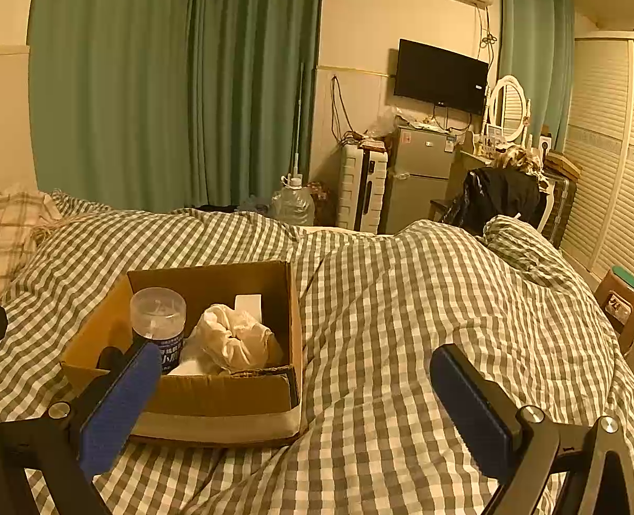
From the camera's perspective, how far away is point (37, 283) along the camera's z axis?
329 mm

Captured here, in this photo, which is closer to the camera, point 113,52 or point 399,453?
point 399,453

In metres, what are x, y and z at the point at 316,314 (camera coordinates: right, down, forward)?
(0.000, 0.079, 0.445)

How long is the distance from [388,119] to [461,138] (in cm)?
59.5

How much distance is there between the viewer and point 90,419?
0.185ft

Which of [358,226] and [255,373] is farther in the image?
[358,226]

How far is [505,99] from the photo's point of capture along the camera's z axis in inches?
78.73

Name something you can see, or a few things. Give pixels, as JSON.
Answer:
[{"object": "stool", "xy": [625, 298]}]

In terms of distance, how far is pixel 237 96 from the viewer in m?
2.127

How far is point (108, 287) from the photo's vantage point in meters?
0.400

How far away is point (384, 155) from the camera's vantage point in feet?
6.257

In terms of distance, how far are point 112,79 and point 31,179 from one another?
2.294 feet

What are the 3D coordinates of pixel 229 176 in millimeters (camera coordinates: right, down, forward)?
(-685, -638, 2414)

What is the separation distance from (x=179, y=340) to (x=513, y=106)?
273.6cm

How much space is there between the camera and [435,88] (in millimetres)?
2019

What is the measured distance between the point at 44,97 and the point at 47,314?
0.894 metres

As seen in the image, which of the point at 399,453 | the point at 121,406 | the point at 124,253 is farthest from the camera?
the point at 124,253

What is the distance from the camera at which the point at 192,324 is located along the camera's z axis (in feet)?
1.327
